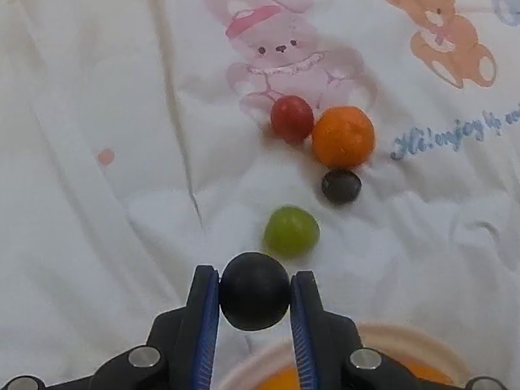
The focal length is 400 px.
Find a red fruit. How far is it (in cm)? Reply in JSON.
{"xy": [291, 117], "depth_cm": 26.9}
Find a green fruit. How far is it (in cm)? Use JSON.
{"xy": [291, 230], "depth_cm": 23.1}
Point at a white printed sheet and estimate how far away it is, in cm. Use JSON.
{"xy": [54, 35], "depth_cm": 26.8}
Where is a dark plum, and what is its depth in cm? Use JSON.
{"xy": [254, 292], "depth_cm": 11.9}
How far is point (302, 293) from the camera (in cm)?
10.7
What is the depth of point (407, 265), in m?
0.251
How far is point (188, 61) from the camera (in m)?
0.279
